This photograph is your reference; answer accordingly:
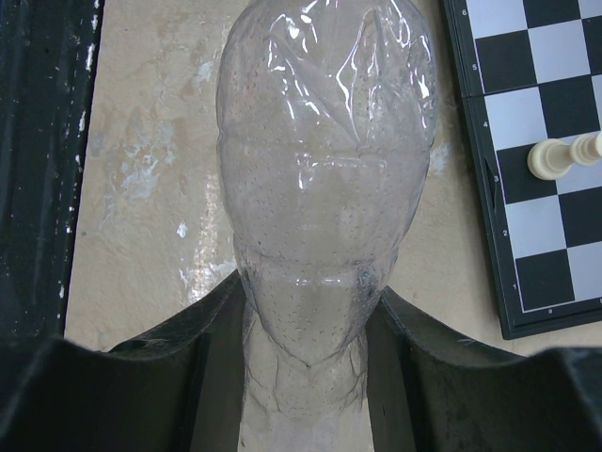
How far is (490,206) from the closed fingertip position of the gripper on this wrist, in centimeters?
15.0

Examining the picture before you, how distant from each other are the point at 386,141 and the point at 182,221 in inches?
7.90

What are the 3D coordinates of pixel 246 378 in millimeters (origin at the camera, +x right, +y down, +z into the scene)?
(-19, 46, 115)

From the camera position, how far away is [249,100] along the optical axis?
0.256ft

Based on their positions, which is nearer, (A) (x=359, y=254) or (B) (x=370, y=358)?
(A) (x=359, y=254)

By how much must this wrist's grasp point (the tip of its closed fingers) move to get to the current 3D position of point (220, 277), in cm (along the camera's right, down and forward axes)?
(-5.9, 1.3, 10.3)

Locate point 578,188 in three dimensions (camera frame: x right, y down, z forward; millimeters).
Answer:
(174, -28, 236)

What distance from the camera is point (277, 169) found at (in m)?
0.079

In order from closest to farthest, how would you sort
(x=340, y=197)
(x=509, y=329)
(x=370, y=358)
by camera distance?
(x=340, y=197) < (x=370, y=358) < (x=509, y=329)

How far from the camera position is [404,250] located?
255mm

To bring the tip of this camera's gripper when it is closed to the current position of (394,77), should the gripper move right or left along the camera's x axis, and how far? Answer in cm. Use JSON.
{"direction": "right", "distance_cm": 1.9}

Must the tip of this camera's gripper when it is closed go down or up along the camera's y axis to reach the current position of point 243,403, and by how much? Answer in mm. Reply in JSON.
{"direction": "down", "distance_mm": 37}

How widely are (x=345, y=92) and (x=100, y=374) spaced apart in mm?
64

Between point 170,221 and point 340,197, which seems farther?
point 170,221

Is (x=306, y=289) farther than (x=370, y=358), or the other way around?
(x=370, y=358)

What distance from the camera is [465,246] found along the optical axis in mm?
256

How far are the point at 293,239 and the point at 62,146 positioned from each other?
0.770 ft

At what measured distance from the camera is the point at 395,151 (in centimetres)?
7.9

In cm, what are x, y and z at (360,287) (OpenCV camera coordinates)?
(1.3, 1.3, 8.9)

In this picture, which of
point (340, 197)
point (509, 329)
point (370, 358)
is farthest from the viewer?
point (509, 329)

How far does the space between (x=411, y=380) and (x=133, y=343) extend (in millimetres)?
56

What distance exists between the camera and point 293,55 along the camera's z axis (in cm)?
7.5

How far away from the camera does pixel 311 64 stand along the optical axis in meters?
0.075

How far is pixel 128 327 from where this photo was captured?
25.1 cm

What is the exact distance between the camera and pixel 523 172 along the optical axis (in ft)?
0.772

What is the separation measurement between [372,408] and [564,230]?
199 millimetres

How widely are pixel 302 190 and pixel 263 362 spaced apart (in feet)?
0.172
